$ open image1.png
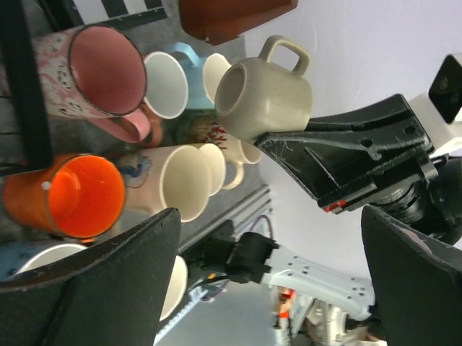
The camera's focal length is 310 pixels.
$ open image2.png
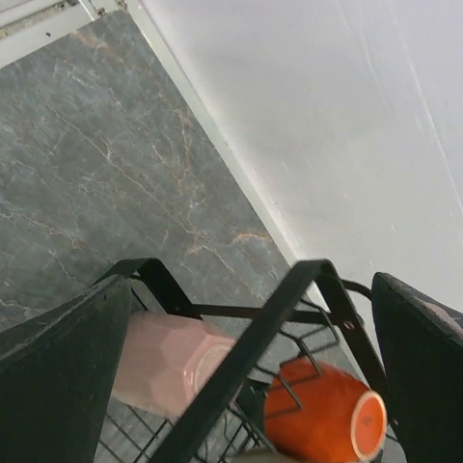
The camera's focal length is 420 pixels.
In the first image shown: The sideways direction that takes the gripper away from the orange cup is right.
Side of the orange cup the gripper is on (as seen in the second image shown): left
